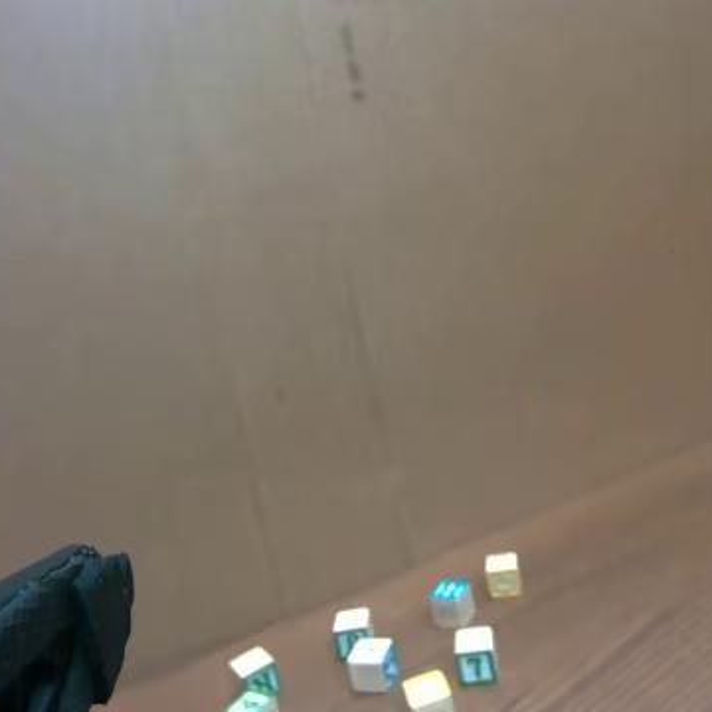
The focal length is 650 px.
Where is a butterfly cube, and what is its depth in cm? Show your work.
Pixel: (370, 661)
Edge pixels: (349, 664), (398, 664)
Apparent size = 398 − 349 = 49 px
Real size ≈ 4.1 cm
Distance from the camera = focal length × real size / apparent size = 650 × 4.1 / 49 = 54.4 cm
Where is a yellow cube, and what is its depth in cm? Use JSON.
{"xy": [503, 562], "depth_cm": 63.9}
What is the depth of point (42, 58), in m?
0.533
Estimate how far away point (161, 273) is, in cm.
59.0
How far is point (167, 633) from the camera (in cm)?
61.6
